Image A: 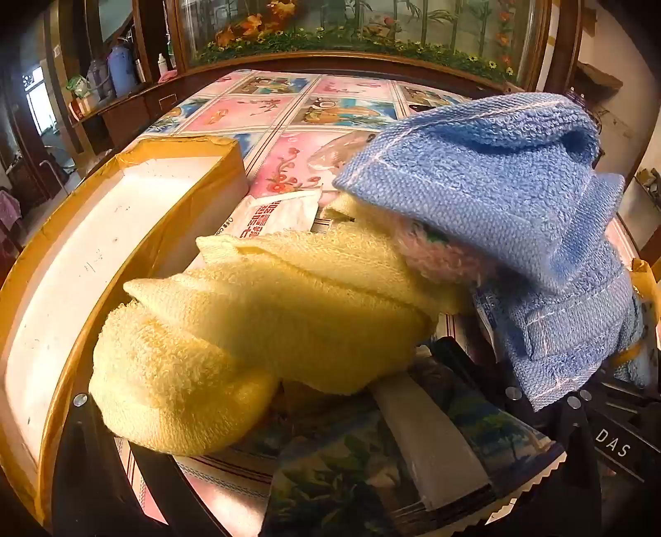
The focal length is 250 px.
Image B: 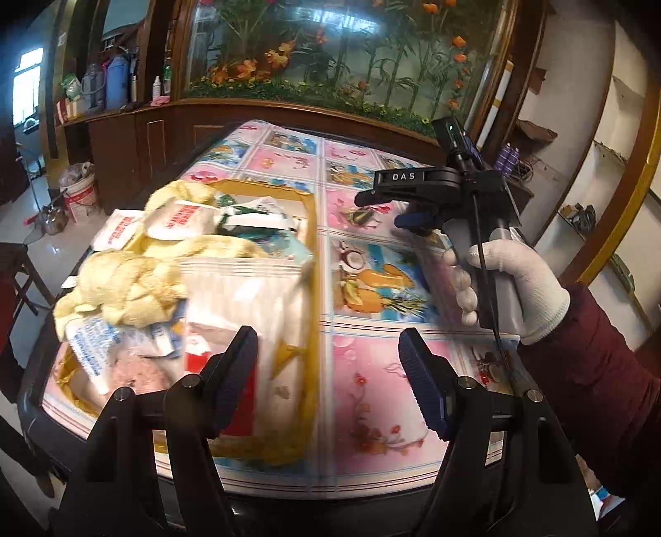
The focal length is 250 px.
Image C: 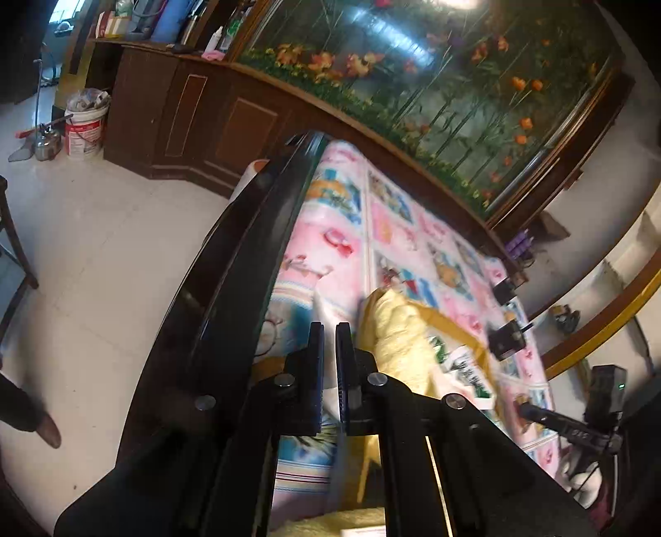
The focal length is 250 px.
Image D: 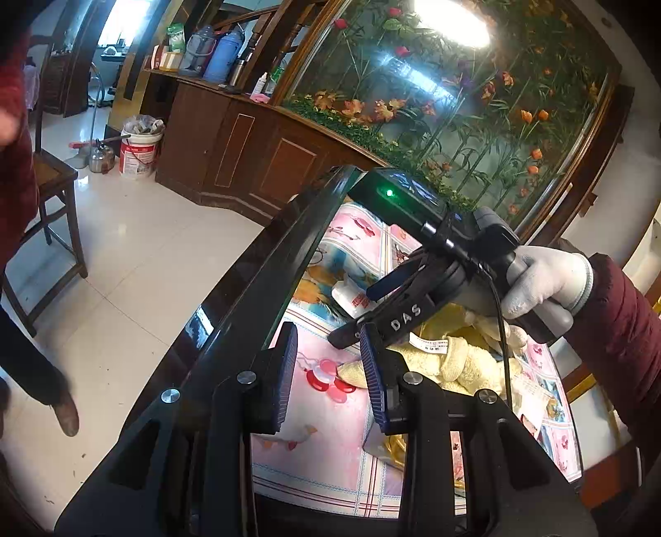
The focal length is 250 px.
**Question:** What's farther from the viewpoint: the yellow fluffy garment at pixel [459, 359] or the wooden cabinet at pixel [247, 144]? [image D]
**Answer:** wooden cabinet

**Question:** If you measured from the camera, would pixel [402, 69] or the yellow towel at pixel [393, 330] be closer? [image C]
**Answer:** yellow towel at pixel [393, 330]

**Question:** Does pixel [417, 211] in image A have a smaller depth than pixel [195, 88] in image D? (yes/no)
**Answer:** Yes

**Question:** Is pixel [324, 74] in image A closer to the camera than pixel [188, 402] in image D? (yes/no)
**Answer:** No

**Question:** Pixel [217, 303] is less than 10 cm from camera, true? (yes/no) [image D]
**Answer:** No

